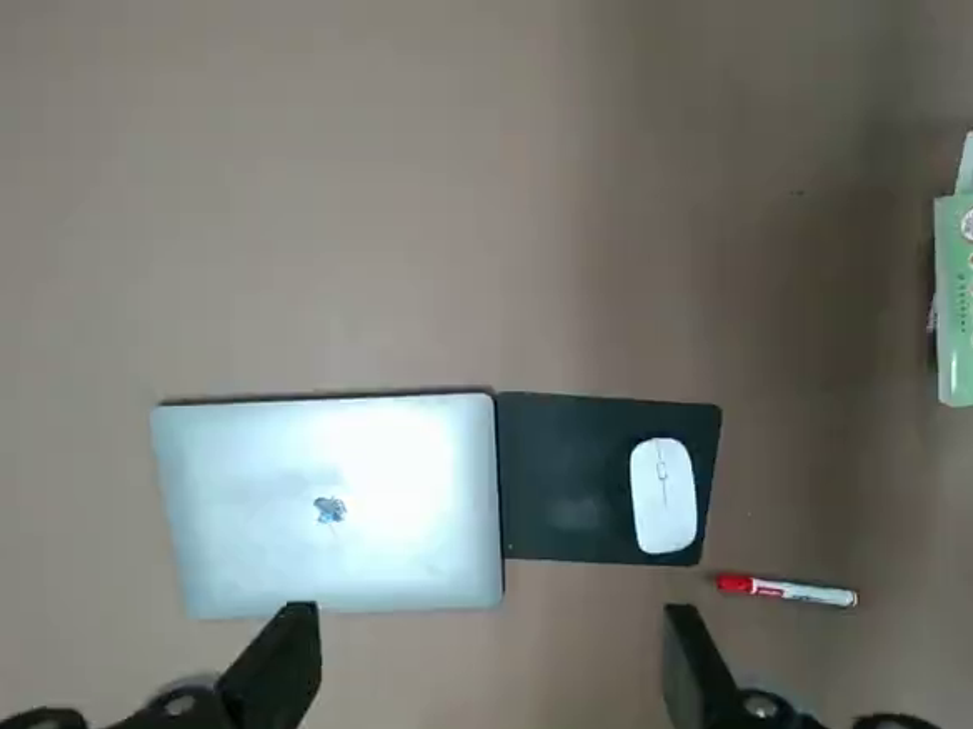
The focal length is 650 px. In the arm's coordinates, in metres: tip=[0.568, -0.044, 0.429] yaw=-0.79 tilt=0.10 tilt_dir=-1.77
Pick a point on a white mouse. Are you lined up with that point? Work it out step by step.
White mouse: pixel (662, 466)
Spot straight below the gripper: (500, 364)
Offset right in the picture ≈ 0.144 m
Offset up in the picture ≈ -0.091 m
Picture right, in the arm's axes = (cos(yaw), sin(yaw)) = (cos(-0.79), sin(-0.79)) = (0.704, -0.710)
Picture up, in the arm's axes = (-sin(yaw), cos(yaw)) = (0.710, 0.704)
Move = offset right × picture right + offset up × picture up = 0.144 × (0.704, -0.710) + (-0.091) × (0.710, 0.704) = (0.037, -0.166) m
New position = tip + move = (0.568, -0.044) + (0.037, -0.166) = (0.605, -0.210) m
Distance to move = √(0.037² + (-0.166)²) = 0.170 m
Lined up (within 0.02 m)? 0.170 ≥ 0.02, so no
